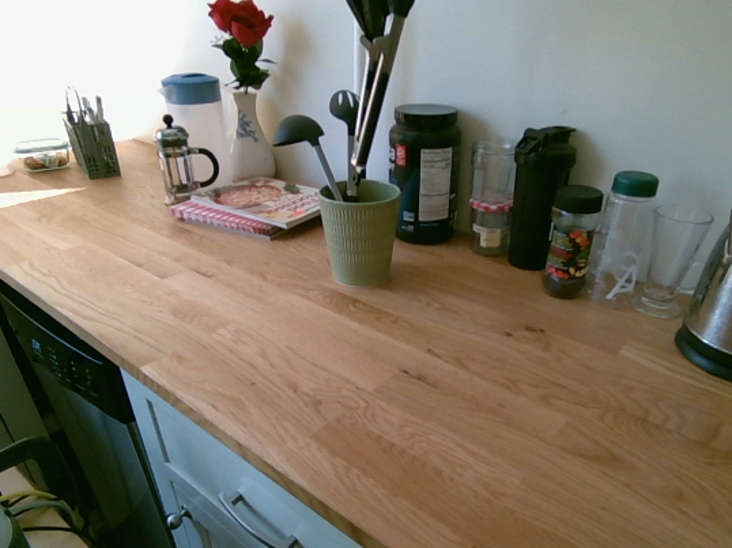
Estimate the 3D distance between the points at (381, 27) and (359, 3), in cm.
4.3
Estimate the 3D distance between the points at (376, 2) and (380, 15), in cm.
1.9
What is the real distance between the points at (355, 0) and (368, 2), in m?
0.02
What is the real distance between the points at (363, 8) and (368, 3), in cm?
1.3
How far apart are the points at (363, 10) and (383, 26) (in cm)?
3.6
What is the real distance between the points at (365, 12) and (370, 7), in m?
0.01
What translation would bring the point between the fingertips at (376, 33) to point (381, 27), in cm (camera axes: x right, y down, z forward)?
0.7, -0.3, -0.9
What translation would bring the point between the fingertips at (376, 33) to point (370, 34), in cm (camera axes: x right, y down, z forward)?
-0.7, 0.6, -0.8
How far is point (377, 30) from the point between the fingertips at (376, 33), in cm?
1.2
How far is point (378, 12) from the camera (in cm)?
70.2
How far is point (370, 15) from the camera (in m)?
0.69
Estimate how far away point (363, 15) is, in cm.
70.3
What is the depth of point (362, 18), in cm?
70.8
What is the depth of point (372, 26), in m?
0.71
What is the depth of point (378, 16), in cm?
70.6
